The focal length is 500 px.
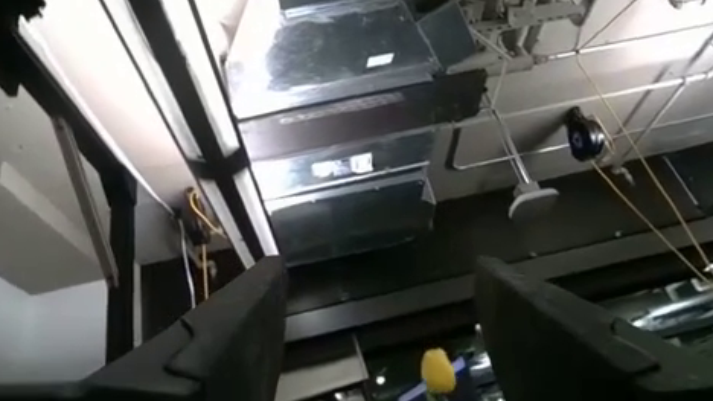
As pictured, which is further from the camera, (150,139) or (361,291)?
(361,291)

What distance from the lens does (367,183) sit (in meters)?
3.048

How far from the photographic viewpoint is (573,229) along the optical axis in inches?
157.60

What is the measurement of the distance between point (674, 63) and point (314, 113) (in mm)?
2538

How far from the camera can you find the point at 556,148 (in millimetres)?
3873

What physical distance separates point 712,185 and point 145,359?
5.050 m

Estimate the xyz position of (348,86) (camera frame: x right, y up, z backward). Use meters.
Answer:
(-0.040, 0.527, -2.270)

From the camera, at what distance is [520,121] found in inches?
139.80

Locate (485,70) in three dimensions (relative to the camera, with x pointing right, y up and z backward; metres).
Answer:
(0.618, 0.625, -2.388)

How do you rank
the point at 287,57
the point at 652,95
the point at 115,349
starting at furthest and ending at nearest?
the point at 652,95
the point at 287,57
the point at 115,349

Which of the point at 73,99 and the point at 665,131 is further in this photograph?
the point at 665,131

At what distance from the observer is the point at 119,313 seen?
816mm

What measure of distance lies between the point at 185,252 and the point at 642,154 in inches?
151.21

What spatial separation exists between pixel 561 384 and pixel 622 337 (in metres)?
0.011

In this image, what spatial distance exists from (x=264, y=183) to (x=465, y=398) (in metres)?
1.813

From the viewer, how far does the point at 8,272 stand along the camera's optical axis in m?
3.282

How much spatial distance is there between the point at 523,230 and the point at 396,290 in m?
1.136

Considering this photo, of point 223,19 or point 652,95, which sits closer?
point 223,19

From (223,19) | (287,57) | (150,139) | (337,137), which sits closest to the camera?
(287,57)

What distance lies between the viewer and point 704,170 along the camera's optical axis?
4222mm

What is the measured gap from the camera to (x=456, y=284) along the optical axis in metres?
3.821

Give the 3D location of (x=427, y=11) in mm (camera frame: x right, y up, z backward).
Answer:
(269, 723, -1883)

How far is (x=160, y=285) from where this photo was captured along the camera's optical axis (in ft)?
12.413
